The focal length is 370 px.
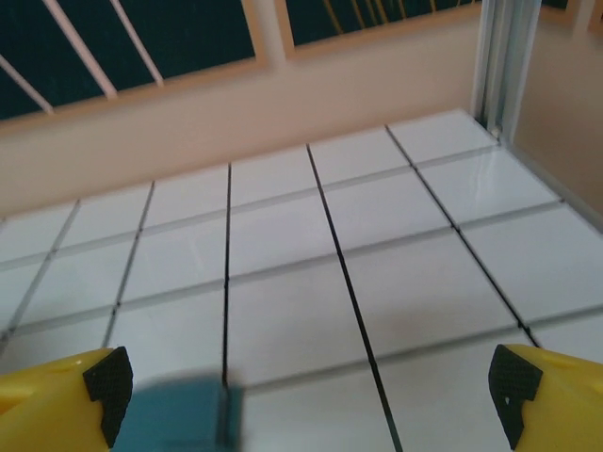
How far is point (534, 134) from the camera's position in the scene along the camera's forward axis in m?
0.41

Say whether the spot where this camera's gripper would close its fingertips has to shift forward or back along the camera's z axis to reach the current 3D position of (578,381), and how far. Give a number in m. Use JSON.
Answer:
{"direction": "back", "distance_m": 0.025}

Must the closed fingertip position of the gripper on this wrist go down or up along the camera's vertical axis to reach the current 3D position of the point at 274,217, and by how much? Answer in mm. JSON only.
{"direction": "up", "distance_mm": 46}

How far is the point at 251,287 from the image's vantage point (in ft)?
1.02

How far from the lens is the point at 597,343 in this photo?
0.733ft

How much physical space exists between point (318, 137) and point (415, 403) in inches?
13.27

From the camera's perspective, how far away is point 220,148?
0.46 metres

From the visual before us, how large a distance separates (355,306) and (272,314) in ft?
0.21

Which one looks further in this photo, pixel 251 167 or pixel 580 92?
pixel 251 167

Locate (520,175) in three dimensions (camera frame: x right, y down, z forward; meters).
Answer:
(0.207, -0.051, 0.349)

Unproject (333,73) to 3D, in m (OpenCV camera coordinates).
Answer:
(0.037, -0.179, 0.425)

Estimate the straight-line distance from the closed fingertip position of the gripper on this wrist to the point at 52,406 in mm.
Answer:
54

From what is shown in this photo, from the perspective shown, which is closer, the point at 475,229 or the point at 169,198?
the point at 475,229

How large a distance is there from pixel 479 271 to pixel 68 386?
0.27m

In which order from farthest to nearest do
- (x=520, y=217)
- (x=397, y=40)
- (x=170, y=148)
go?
(x=170, y=148) → (x=397, y=40) → (x=520, y=217)

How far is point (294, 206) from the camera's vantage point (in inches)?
14.97

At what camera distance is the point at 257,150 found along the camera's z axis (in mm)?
470

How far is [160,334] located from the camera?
0.958ft

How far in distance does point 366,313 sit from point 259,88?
287 millimetres

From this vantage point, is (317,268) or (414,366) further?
(317,268)

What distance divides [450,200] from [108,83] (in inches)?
14.79

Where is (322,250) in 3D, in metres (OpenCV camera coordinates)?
(0.019, 0.018, 0.327)

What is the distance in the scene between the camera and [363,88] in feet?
1.44

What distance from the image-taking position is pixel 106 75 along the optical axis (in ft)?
1.30

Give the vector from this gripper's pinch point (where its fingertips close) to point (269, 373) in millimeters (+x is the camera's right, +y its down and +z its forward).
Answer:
(-23, 62, 157)

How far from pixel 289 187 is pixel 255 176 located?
5.4 cm

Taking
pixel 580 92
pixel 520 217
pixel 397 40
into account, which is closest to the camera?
pixel 520 217
